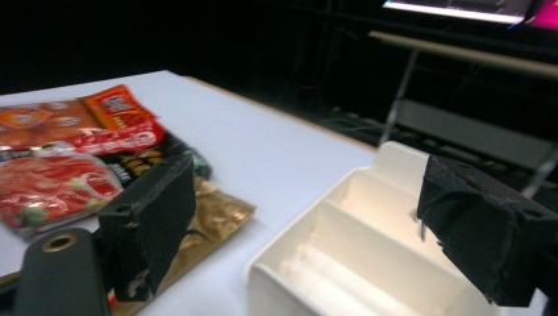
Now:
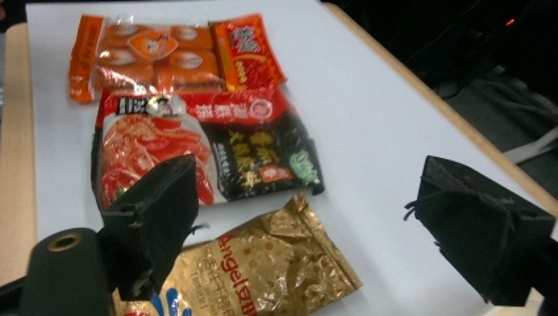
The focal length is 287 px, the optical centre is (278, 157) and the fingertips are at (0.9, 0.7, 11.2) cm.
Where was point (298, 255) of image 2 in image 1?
[203, 205]
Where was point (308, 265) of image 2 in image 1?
[214, 210]
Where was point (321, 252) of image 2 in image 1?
[221, 200]
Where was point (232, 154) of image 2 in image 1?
[128, 167]
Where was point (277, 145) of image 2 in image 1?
[166, 155]
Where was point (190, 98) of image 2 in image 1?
[75, 141]
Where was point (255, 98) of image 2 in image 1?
[138, 132]
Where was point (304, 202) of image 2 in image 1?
[199, 178]
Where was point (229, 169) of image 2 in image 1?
[129, 175]
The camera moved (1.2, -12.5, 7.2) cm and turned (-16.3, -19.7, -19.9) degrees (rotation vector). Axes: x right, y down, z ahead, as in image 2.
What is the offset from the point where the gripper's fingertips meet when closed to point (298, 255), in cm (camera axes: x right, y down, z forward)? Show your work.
In image 1: (203, 205)
Lens distortion: small
Without the rotation = (203, 205) rotated by (16.3, 19.7, 19.9) degrees = (305, 113)
Parallax in y = 113 − 255 = -142 px
Pixels from centre = 113 − 157 = -44 px
Depth = (focal length × move down − pixels from centre × move ahead) ÷ parallax = (287 × (-12.5) − (-44) × 7.2) ÷ (-142) = (-3587.5 − (-316.8)) ÷ (-142) = -3270.7 ÷ (-142) = 23.0 cm
Right of the camera = (x − centre x) × depth ÷ focal length = (298 − 278) × 23.0 ÷ 287 = 1.6 cm
Down from the camera = (y − centre y) × depth ÷ focal length = (255 − 157) × 23.0 ÷ 287 = 7.9 cm
Offset = (right, down, depth) − fingertips = (1.6, 7.9, 23.0) − (0.9, 0.7, 11.2) = (0.7, 7.2, 11.8) cm
Between the fingers? no
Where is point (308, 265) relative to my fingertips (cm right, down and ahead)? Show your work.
In image 1: (214, 210)
Lens distortion: small
Without the rotation = (214, 210) rotated by (16.3, 19.7, 19.9) degrees = (313, 121)
Parallax in y = 121 − 265 = -144 px
Pixels from centre = 121 − 157 = -36 px
Depth = (focal length × move down − pixels from centre × move ahead) ÷ parallax = (287 × (-12.5) − (-36) × 7.2) ÷ (-144) = (-3587.5 − (-259.2)) ÷ (-144) = -3328.3 ÷ (-144) = 23.1 cm
Right of the camera = (x − centre x) × depth ÷ focal length = (308 − 278) × 23.1 ÷ 287 = 2.4 cm
Down from the camera = (y − centre y) × depth ÷ focal length = (265 − 157) × 23.1 ÷ 287 = 8.7 cm
Offset = (right, down, depth) − fingertips = (2.4, 8.7, 23.1) − (0.9, 0.7, 11.2) = (1.5, 8.0, 11.9) cm
Between the fingers? no
